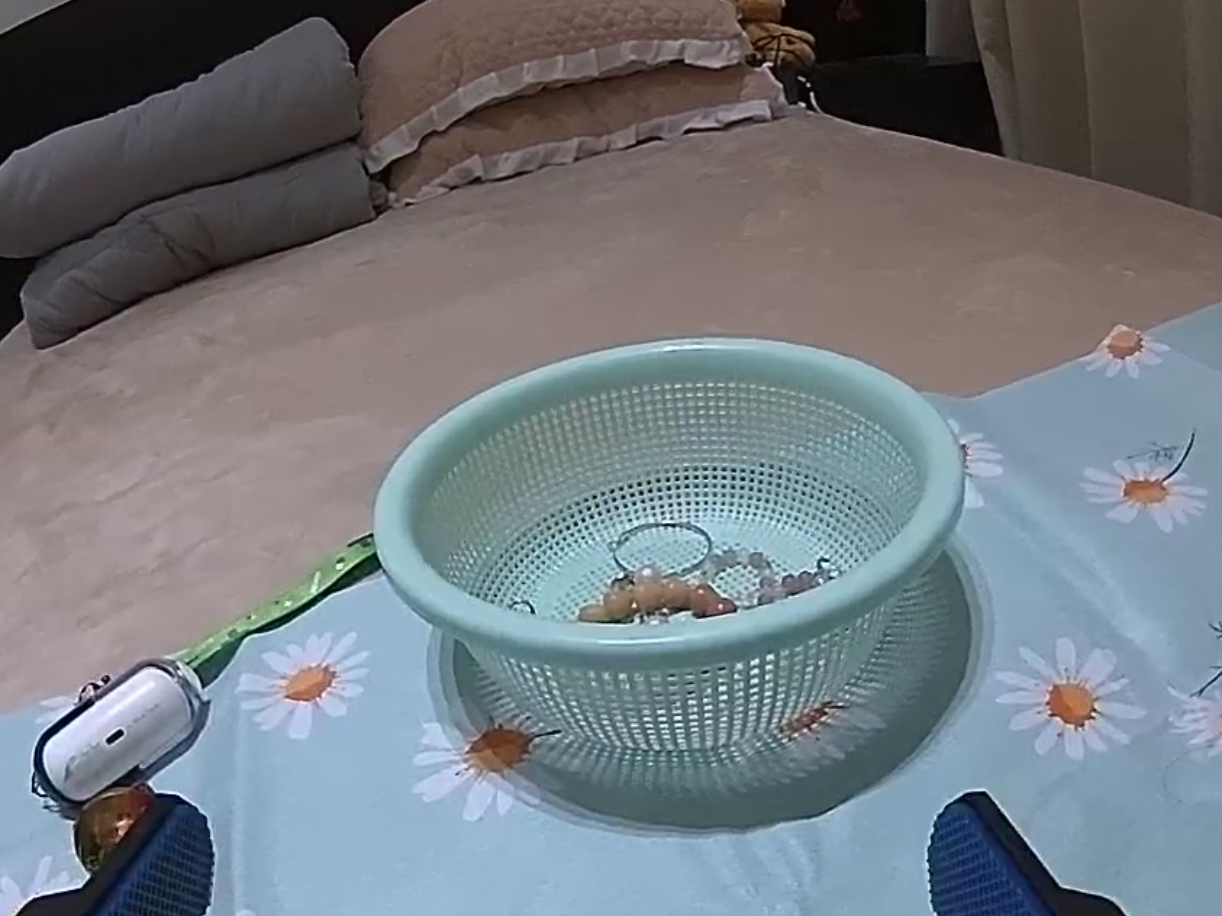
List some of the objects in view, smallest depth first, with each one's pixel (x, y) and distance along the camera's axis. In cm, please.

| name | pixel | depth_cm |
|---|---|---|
| mint green plastic basket | [506, 515] | 39.4 |
| green lanyard strap | [357, 560] | 42.0 |
| gray rolled blanket | [158, 247] | 121.6 |
| beige pillow | [563, 123] | 134.3 |

